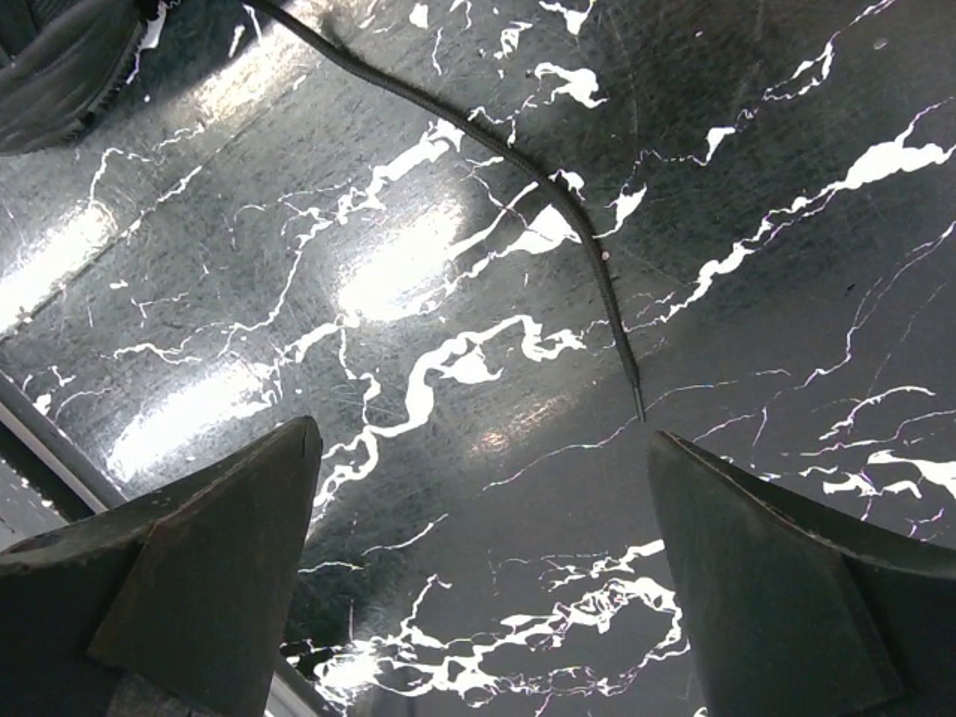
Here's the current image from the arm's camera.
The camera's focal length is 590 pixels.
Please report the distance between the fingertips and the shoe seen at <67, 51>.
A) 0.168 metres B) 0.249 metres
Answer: A
